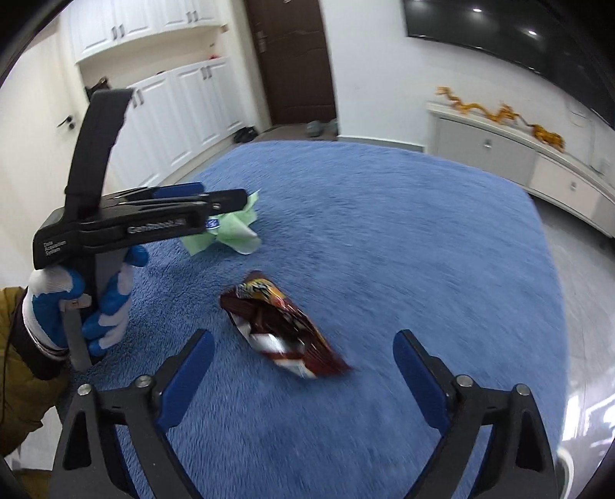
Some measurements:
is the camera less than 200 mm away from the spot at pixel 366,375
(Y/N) Y.
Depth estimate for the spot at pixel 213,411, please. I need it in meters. 0.130 m.
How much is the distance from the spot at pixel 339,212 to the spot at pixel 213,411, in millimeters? 219 mm.
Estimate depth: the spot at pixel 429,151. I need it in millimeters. 1020 mm.
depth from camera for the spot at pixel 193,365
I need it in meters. 0.087 m.
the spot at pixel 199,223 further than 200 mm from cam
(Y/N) N.
